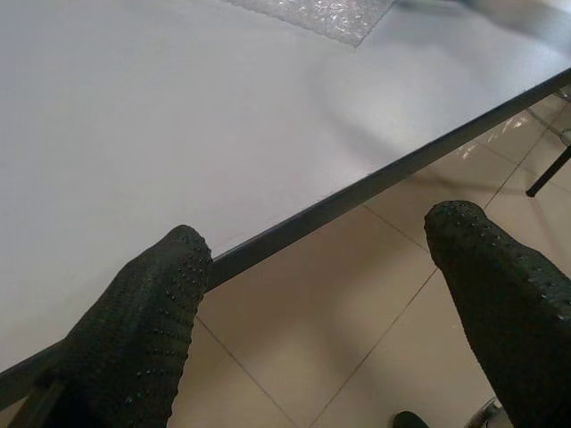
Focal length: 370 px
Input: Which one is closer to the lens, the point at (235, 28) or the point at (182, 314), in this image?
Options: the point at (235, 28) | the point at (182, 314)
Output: the point at (182, 314)
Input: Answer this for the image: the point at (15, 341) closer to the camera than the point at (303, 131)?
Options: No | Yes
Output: Yes
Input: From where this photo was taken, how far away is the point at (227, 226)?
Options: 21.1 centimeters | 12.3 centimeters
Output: 12.3 centimeters
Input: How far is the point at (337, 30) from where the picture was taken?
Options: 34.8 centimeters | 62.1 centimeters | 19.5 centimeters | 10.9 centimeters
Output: 19.5 centimeters
